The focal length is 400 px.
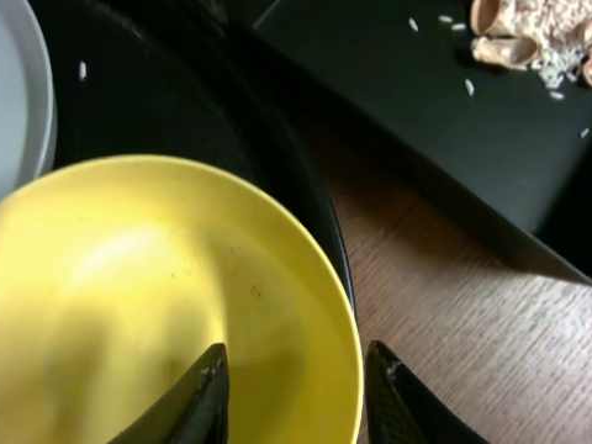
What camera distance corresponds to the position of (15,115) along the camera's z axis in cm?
15.7

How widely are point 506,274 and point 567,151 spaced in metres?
0.06

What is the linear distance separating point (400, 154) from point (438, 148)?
4.1 cm

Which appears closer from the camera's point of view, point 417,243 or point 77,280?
point 77,280

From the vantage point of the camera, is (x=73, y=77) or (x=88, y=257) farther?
(x=73, y=77)

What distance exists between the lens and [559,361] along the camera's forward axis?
16.2 centimetres

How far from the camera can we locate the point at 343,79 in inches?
6.97

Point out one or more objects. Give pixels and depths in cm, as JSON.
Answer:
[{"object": "bowl", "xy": [116, 307], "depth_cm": 14.0}]

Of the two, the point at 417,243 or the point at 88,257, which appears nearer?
the point at 88,257

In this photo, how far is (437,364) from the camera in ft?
0.52

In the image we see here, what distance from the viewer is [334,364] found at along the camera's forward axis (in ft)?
0.39

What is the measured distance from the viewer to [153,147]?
0.536 feet

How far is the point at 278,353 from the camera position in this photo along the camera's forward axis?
13.7cm

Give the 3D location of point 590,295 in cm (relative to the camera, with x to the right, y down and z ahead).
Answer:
(12.5, 3.1, 16.7)

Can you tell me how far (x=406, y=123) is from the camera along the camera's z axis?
0.17 metres

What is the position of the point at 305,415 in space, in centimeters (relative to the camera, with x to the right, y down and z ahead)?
(0.3, 6.0, 12.5)

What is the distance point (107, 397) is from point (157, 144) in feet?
0.31

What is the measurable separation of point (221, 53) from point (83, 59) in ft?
0.20
